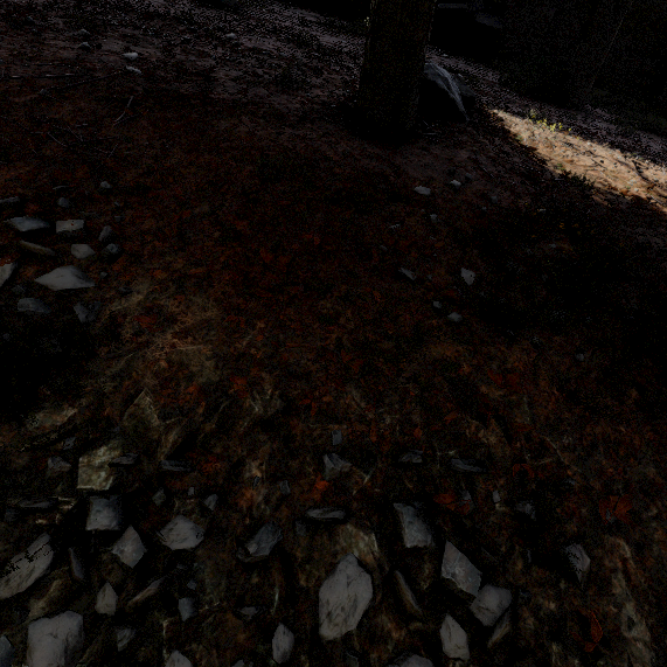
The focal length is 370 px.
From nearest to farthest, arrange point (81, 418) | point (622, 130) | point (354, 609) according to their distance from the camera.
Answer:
point (354, 609), point (81, 418), point (622, 130)

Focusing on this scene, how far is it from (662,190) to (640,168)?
0.69 m

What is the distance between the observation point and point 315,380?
1.76 m

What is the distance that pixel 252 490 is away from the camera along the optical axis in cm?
149

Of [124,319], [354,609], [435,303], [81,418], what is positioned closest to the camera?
[354,609]

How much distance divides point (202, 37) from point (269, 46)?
1047mm

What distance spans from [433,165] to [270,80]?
220cm

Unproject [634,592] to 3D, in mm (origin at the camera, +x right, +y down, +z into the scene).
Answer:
(1173, 1003, 1444)

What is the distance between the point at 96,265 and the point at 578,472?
2.54m

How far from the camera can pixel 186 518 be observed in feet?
4.68

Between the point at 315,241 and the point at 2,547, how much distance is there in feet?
5.92

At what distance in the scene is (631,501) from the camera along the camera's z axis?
62.3 inches

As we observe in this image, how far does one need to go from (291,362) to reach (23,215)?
1.67m

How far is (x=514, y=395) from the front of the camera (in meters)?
1.82

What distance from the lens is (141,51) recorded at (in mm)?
3798

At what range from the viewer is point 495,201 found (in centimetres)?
275

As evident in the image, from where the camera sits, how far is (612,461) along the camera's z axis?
1702 mm

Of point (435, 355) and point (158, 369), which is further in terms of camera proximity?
point (435, 355)

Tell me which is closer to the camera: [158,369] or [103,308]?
[158,369]

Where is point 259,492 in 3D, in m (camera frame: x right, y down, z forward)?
(-0.28, 0.61, 1.49)

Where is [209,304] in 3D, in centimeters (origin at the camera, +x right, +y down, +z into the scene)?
(-62, -15, 191)

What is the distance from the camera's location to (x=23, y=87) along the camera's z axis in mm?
2812

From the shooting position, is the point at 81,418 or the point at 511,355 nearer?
the point at 81,418
